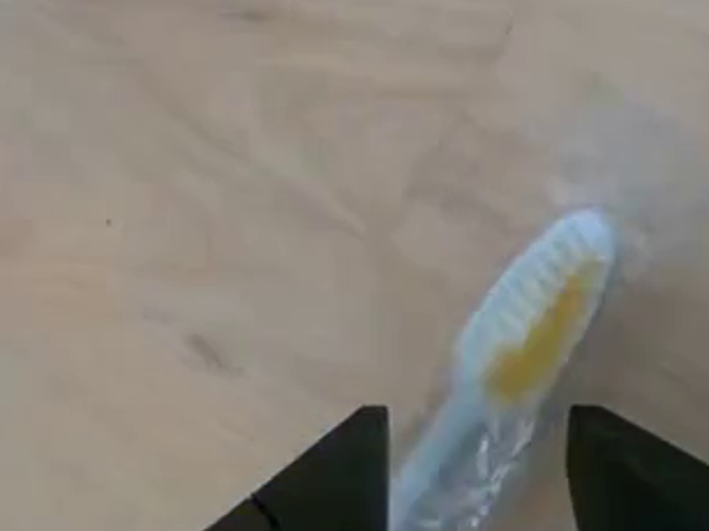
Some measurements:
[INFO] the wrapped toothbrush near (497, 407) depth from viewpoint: 12.0 cm
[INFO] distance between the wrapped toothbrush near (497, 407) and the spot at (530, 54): 6.0 cm
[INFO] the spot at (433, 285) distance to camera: 12.9 cm
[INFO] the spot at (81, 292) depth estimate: 16.2 cm
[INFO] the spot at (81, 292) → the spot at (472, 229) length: 8.6 cm
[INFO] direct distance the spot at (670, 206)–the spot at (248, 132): 8.0 cm
